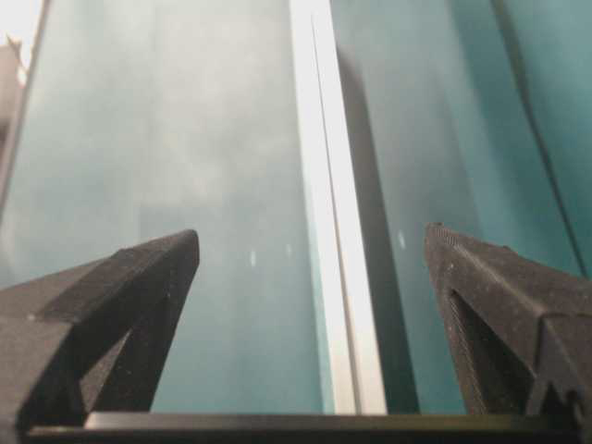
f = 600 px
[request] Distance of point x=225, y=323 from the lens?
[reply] 44.0 centimeters
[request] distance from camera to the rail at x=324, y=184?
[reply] 45.7 centimeters
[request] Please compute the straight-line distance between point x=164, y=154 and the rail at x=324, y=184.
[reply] 16.2 centimeters
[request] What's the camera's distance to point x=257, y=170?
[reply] 50.8 centimeters
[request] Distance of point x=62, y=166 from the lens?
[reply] 54.9 centimeters
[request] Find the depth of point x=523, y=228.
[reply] 44.1 centimeters
